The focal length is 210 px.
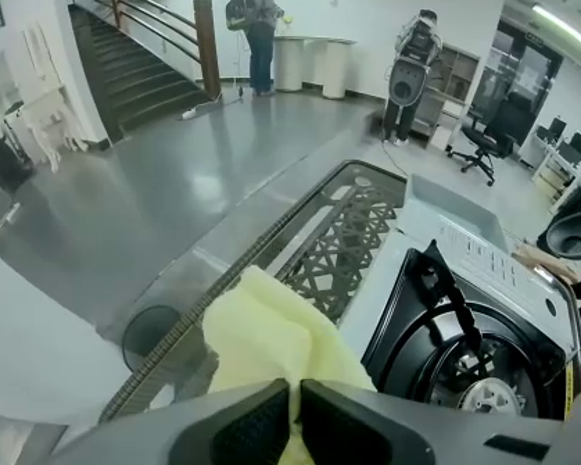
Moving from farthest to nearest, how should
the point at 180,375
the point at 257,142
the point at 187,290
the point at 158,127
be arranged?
the point at 158,127 → the point at 257,142 → the point at 187,290 → the point at 180,375

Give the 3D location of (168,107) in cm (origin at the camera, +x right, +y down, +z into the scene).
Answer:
(-140.2, -151.6, 218.5)

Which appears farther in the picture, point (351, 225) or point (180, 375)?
point (351, 225)

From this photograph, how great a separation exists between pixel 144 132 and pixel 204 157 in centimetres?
108.1

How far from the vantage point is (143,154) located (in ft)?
5.338

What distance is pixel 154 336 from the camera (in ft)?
1.899

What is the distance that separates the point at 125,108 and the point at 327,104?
2251mm

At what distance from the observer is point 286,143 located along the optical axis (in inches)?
65.42

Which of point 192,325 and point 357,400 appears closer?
point 357,400

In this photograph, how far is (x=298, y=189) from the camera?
1.310m

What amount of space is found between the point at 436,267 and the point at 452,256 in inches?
1.99

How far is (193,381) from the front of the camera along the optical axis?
0.567 ft

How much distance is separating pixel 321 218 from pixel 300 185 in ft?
3.353

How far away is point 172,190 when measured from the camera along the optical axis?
1286mm

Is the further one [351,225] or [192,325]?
[351,225]

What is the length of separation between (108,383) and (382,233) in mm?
777

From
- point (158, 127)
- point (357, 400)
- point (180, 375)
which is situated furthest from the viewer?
point (158, 127)

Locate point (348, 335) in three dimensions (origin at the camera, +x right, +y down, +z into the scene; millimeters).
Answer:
(37, 64, 119)

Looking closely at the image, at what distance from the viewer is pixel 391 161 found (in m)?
2.055

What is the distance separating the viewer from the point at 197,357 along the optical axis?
190 millimetres

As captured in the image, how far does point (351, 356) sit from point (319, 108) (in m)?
2.704

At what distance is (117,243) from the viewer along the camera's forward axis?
100.7cm

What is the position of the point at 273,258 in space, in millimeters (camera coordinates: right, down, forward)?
(-22, 35, 278)
